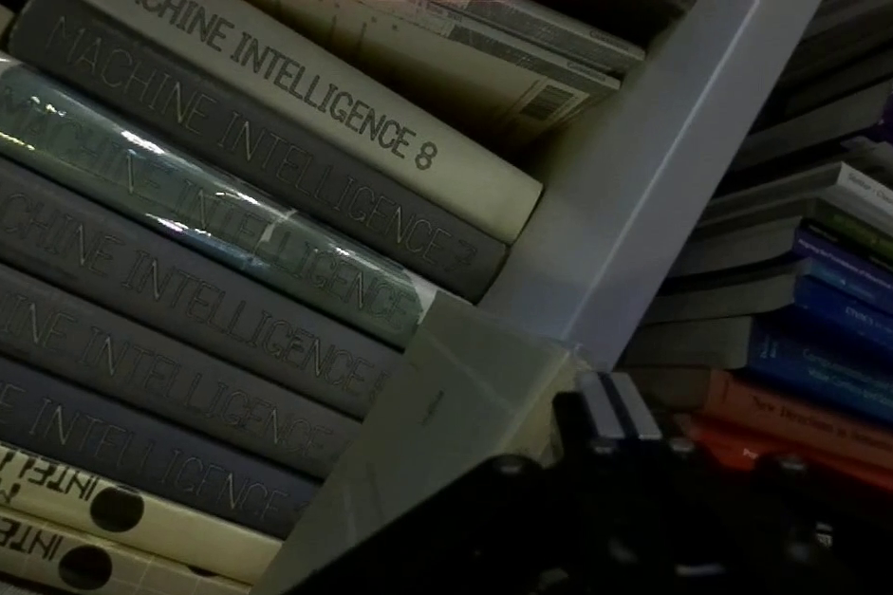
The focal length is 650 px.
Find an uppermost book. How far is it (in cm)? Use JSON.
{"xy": [223, 36], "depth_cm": 32.3}
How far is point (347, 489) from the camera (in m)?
0.29
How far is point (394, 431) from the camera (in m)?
0.28
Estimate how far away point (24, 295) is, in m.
0.30
